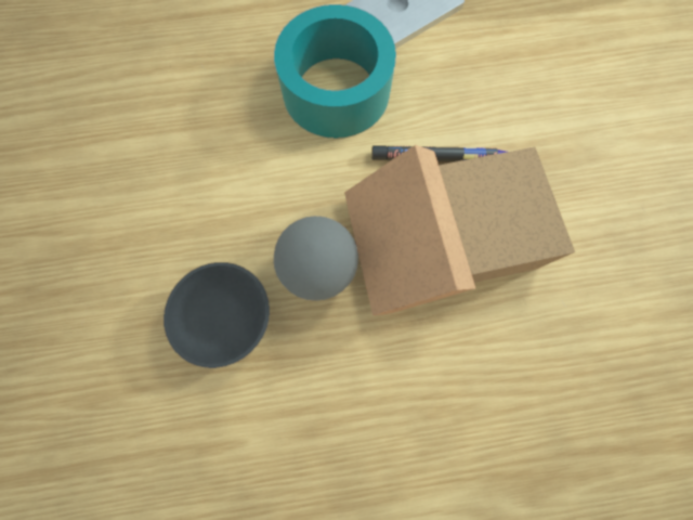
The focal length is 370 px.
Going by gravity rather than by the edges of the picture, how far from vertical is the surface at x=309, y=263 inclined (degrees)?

68

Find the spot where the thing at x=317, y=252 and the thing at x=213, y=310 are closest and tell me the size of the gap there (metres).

0.014

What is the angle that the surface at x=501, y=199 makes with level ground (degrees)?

0

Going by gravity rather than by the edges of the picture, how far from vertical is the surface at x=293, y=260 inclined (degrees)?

60

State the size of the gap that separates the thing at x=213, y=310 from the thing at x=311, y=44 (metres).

0.147

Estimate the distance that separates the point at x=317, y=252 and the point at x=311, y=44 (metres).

0.220

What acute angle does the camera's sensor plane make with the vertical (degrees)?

76

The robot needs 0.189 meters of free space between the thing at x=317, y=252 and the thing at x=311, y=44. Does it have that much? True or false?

false

